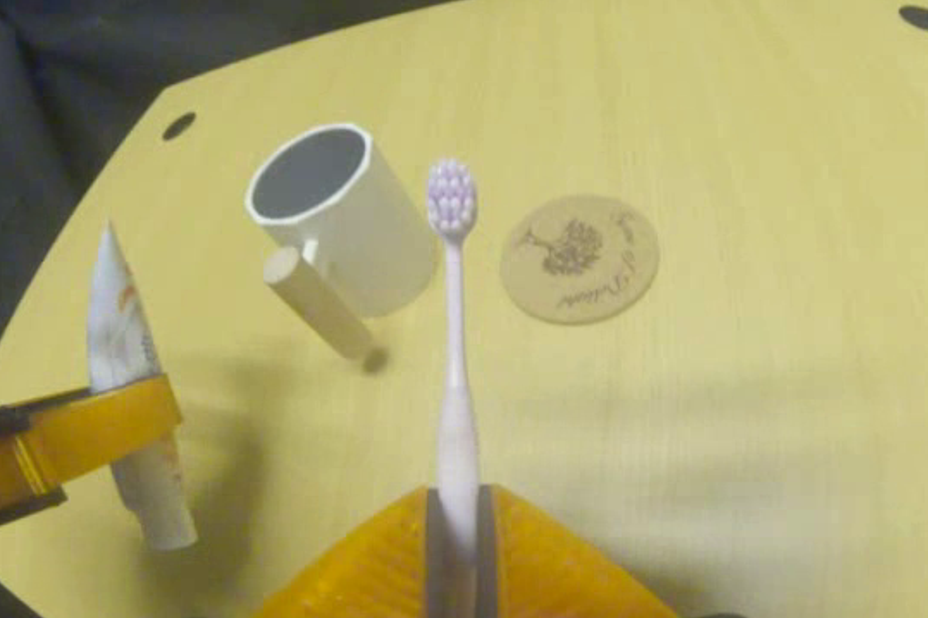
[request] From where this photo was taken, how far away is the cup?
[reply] 0.263 metres
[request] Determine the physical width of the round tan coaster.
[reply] 0.090 metres
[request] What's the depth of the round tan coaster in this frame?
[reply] 0.310 metres
